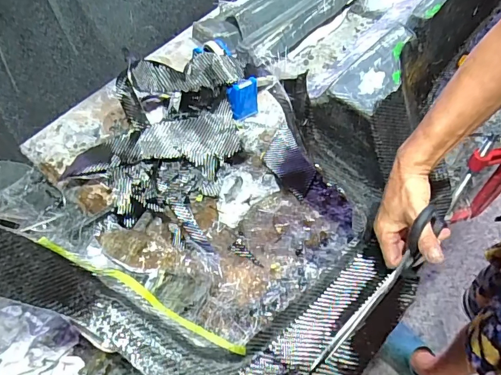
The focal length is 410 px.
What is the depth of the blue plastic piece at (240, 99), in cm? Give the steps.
Endpoints: (241, 80), (241, 120)
Physical span: about 7.7 cm
Span in pixels = 120 - 80 = 40 px
Distance from the camera = focal length * physical span / span in pixels = 410 * 7.7 / 40 = 78.9 cm
